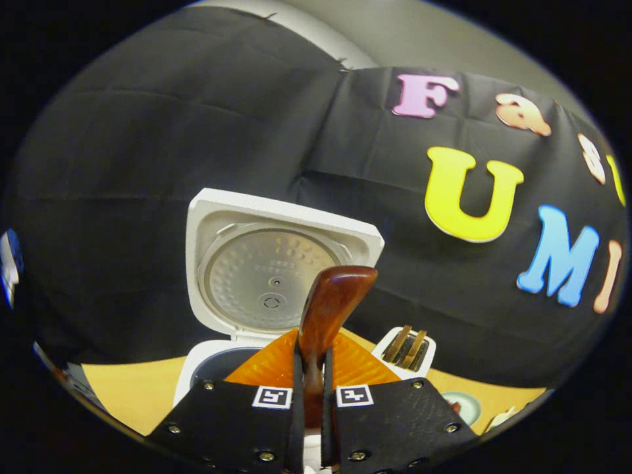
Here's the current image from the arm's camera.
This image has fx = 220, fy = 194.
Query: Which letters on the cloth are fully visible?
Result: F, a, U and M
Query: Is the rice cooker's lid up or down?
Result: The rice cooker's lid is up.
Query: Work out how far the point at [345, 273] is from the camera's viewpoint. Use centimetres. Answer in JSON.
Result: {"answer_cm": 8.9}
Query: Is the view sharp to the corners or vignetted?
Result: Vignetted, with black corners
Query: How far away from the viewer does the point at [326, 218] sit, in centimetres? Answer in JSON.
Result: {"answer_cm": 23.9}
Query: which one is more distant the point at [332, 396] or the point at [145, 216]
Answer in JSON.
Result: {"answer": "point at [145, 216]"}
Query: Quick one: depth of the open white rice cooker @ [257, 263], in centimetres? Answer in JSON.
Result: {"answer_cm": 25.0}
